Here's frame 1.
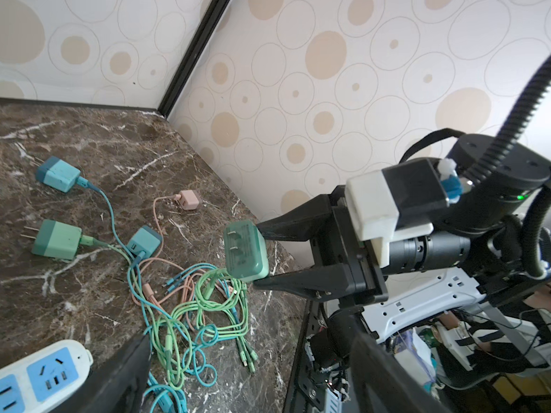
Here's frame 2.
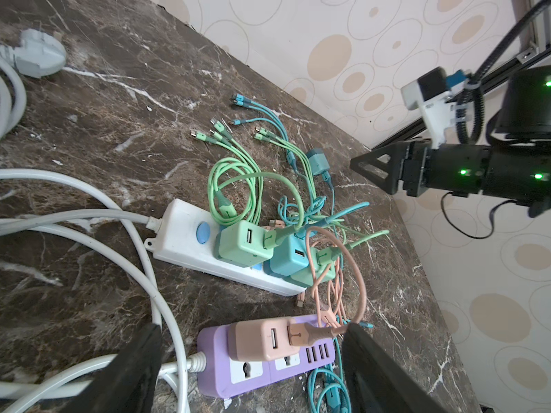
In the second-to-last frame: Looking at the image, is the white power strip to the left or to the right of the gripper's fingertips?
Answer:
left
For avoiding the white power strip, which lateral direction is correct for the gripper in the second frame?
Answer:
right
